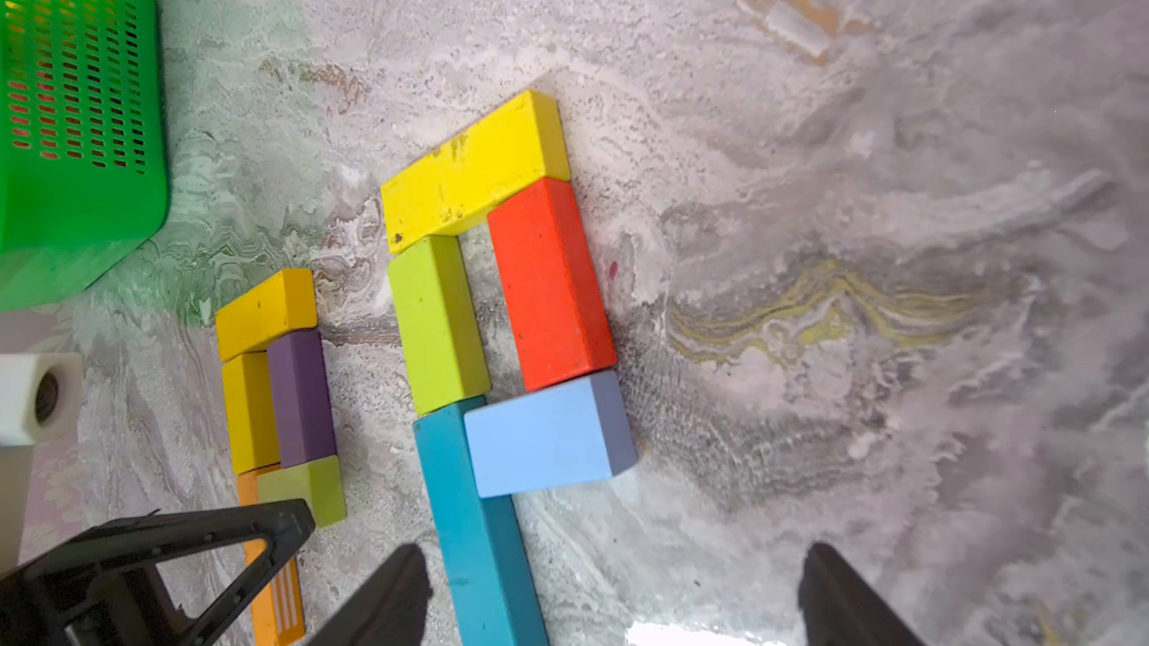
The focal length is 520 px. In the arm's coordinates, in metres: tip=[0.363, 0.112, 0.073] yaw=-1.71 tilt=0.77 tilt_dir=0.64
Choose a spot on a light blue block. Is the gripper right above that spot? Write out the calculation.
Light blue block: pixel (547, 432)
Spot straight below the gripper: (735, 484)
Offset right in the picture ≈ -0.057 m
Offset up in the picture ≈ 0.009 m
Picture right, in the arm's axes = (cos(yaw), sin(yaw)) = (cos(-1.71), sin(-1.71)) = (-0.139, -0.990)
Picture up, in the arm's axes = (-sin(yaw), cos(yaw)) = (0.990, -0.139)
Move = offset right × picture right + offset up × picture up = -0.057 × (-0.139, -0.990) + 0.009 × (0.990, -0.139) = (0.017, 0.055) m
New position = tip + move = (0.363, 0.112) + (0.017, 0.055) = (0.380, 0.167) m
Length of the move = √(0.017² + 0.055²) = 0.058 m
Lined up (within 0.02 m)? 0.058 ≥ 0.02, so no
